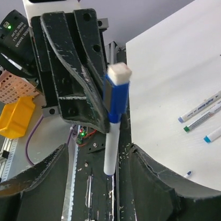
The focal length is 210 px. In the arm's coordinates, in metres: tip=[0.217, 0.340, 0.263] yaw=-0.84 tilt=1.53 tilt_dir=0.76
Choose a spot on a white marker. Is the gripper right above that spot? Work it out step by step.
White marker: at (110, 149)
Going straight down, the gripper lands at: (200, 213)
Offset right in the image ≈ 0.001 m
Offset up in the image ≈ 0.003 m
Image right, in the arm's axes = (cos(yaw), sin(yaw)) = (cos(-0.84), sin(-0.84)) = (0.667, -0.745)
Image up, in the arm's axes = (-sin(yaw), cos(yaw)) = (0.745, 0.667)
Move = offset right × image right + offset up × image up = 0.001 × (0.667, -0.745) + 0.003 × (0.745, 0.667) = (0.003, 0.001) m
New position = tip + move = (0.217, 0.340) + (0.003, 0.001) = (0.220, 0.341) m
Distance to move = √(0.003² + 0.001²) = 0.003 m
Lined up (within 0.02 m)? 0.003 < 0.02, so yes
